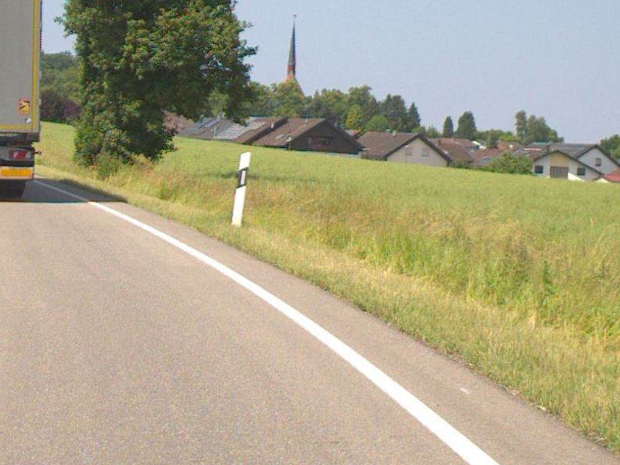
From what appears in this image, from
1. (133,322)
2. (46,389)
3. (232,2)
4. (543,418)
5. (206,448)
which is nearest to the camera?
(206,448)

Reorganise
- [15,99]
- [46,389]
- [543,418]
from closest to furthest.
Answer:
[543,418], [46,389], [15,99]

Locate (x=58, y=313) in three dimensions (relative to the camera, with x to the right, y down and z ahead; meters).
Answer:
(-1.85, 0.60, 19.88)

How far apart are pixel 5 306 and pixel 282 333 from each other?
2.94m

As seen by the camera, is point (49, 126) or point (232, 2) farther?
point (232, 2)

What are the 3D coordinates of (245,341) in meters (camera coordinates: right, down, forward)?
(-0.43, 0.72, 17.94)

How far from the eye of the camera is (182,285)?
77.8 feet

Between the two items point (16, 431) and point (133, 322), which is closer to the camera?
point (16, 431)

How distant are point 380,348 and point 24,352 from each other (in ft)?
7.55

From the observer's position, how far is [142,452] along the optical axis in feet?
39.8

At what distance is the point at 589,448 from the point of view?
12.4m

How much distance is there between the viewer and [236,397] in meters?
14.4

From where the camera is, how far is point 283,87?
260 feet

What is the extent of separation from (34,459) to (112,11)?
6726cm

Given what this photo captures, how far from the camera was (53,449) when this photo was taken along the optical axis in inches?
480

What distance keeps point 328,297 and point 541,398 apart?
25.2 feet

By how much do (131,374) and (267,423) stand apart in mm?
2397

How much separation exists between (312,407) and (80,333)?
471 cm

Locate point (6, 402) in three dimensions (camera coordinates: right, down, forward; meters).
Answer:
(-1.59, 0.89, 14.13)

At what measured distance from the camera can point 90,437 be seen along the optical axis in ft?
41.3

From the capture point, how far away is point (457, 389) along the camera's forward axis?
49.4 ft

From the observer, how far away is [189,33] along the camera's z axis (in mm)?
76904

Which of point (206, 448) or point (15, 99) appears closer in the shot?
point (206, 448)
